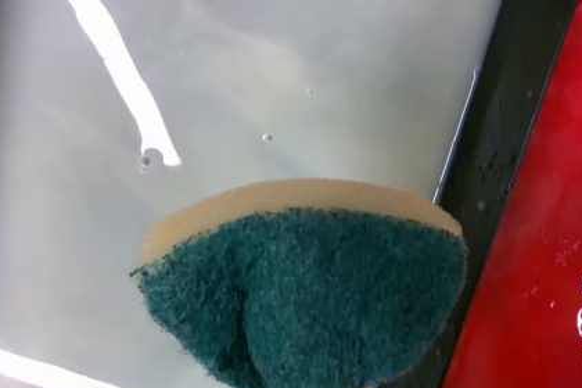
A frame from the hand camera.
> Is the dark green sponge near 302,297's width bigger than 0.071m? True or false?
False.
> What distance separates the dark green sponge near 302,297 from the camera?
Close to 7.4cm.
